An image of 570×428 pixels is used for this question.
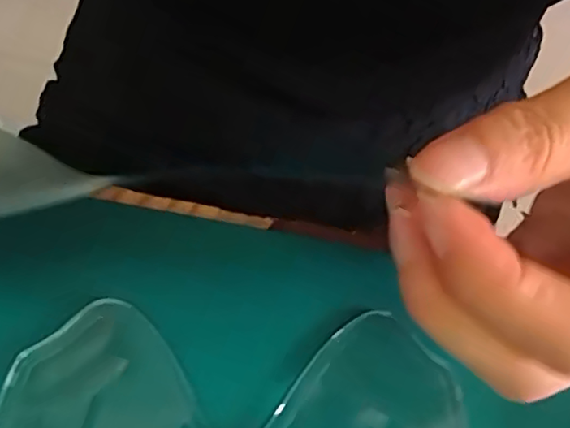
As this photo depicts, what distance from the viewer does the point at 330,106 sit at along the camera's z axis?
13.62 inches

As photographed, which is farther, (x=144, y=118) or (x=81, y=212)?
(x=144, y=118)

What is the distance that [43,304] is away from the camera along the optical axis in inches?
7.46

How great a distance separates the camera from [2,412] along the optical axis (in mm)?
176

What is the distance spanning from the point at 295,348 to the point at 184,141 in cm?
19.5

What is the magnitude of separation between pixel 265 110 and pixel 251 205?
5.8cm

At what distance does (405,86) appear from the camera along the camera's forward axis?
0.330 meters

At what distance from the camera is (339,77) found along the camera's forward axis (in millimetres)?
343

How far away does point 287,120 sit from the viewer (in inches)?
13.79

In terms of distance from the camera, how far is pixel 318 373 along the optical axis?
178 mm

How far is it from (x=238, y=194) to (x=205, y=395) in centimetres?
18.5

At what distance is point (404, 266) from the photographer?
123mm

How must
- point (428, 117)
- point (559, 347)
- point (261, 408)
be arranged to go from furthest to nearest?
point (428, 117) > point (261, 408) > point (559, 347)

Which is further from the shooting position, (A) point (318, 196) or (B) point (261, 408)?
(A) point (318, 196)

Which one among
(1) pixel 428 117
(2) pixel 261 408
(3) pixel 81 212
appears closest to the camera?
(2) pixel 261 408

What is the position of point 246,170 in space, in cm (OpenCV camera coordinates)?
(-2.3, -2.6, 35.1)

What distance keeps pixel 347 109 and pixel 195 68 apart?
0.091 metres

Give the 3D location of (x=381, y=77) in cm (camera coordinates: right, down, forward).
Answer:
(5.7, -8.0, 33.6)

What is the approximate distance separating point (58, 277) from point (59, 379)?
0.108 feet

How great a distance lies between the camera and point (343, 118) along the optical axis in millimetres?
344

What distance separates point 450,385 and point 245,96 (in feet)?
0.750

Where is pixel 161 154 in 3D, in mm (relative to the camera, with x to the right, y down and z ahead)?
(-72, -34, 347)

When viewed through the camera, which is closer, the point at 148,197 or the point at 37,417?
the point at 37,417
